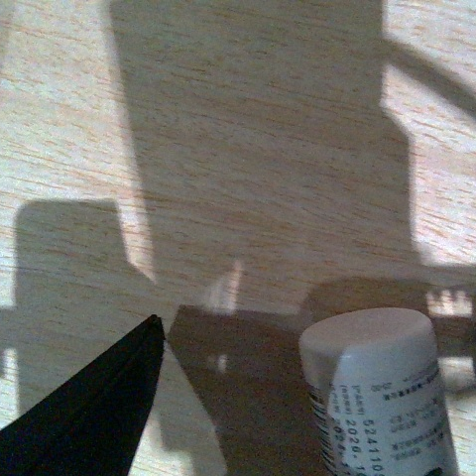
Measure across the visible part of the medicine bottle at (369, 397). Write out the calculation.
True size ~ 2.8 cm
Opposite edges: (313, 407), (443, 386)
Apparent size = sqrt((443 - 313)**2 + (407 - 386)**2) = 132 px
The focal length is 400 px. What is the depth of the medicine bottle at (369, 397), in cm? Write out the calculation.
Distance = focal length * true size / apparent size = 400 * 2.8 / 132 = 8.5 cm
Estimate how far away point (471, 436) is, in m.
0.102
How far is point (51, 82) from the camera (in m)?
0.105
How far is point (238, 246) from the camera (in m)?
0.104
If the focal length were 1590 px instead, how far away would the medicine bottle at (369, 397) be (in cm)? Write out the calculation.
Distance = focal length * true size / apparent size = 1590 * 2.8 / 132 = 33.7 cm
